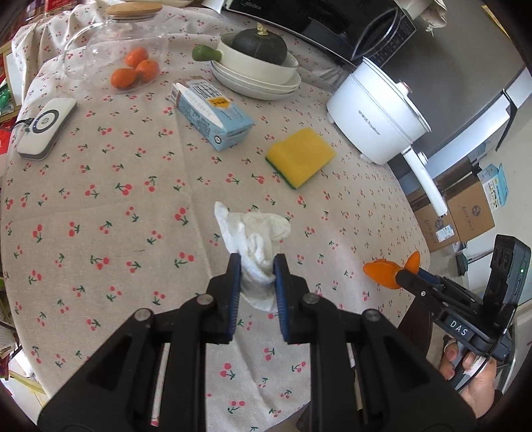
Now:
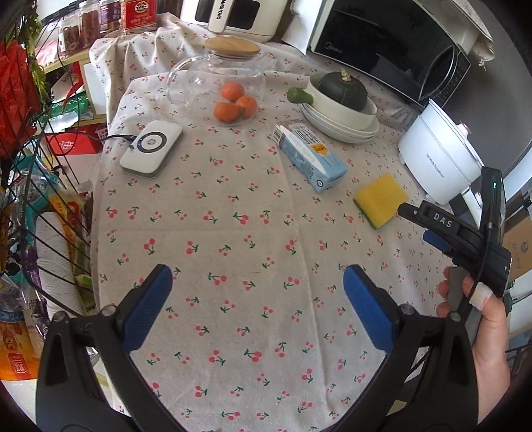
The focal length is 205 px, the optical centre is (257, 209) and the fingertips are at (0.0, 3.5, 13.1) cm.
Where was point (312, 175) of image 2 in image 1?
[210, 132]
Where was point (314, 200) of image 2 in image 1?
[213, 160]
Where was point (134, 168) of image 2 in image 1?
[27, 151]
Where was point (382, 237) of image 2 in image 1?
[304, 198]
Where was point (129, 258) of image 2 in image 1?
[22, 249]
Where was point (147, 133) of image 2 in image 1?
[43, 113]
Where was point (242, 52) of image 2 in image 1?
[140, 11]
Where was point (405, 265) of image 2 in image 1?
[338, 229]
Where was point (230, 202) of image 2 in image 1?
[114, 172]
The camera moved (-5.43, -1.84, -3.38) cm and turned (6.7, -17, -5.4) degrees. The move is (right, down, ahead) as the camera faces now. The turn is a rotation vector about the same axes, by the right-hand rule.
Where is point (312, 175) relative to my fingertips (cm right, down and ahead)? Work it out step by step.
In image 1: (210, 132)
Lens distortion: too large to triangulate
Depth by eye ≈ 26.7 cm
Right of the camera ≈ 7.5 cm
Down from the camera ≈ -4.5 cm
From the fingertips = (right, down, depth) - fingertips = (7.5, -4.5, 26.7) - (0.0, 3.5, 13.1) = (7.5, -8.0, 13.6) cm
If I closed now, would that point be between the fingertips? no
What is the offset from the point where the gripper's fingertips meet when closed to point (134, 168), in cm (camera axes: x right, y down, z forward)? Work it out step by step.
In image 1: (27, 151)
Lens distortion: too large to triangulate
Depth by eye ≈ 21.3 cm
Right of the camera ≈ -14.9 cm
Down from the camera ≈ -4.9 cm
From the fingertips = (right, down, depth) - fingertips = (-14.9, -4.9, 21.3) - (0.0, 3.5, 13.1) = (-14.9, -8.4, 8.2) cm
If I closed now, would that point be between the fingertips? no
